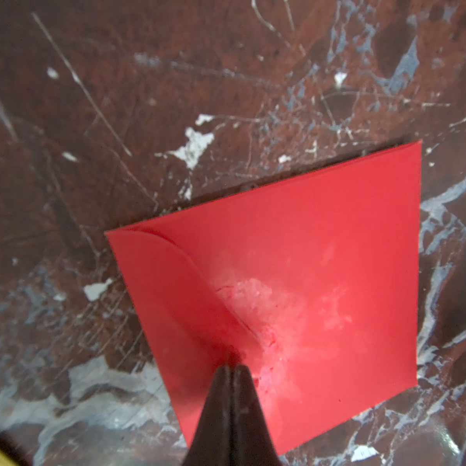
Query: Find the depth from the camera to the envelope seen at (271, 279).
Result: 9.2 cm
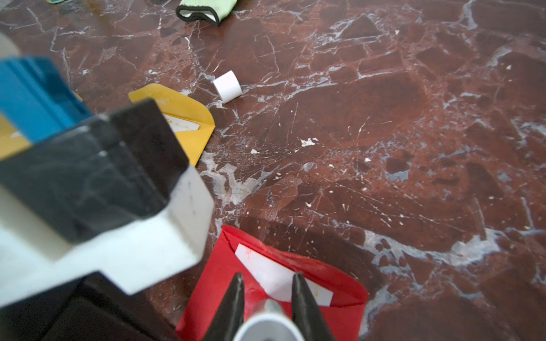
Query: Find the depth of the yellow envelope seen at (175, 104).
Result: 19.5 cm
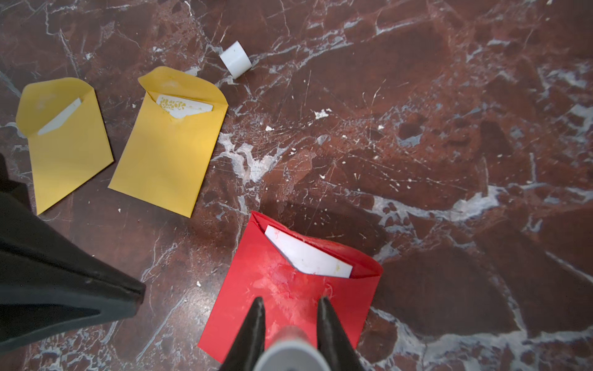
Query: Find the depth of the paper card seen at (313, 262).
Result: 16.2 cm
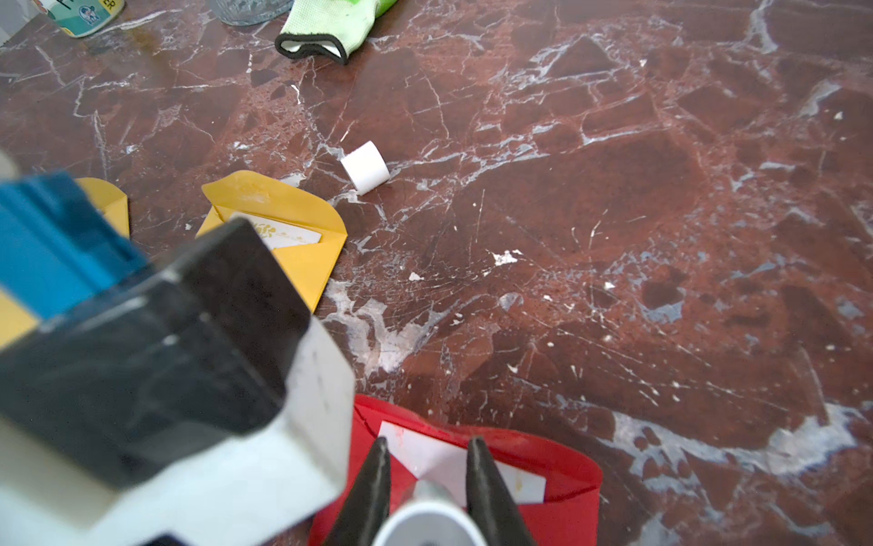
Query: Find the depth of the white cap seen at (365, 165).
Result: 18.5 cm
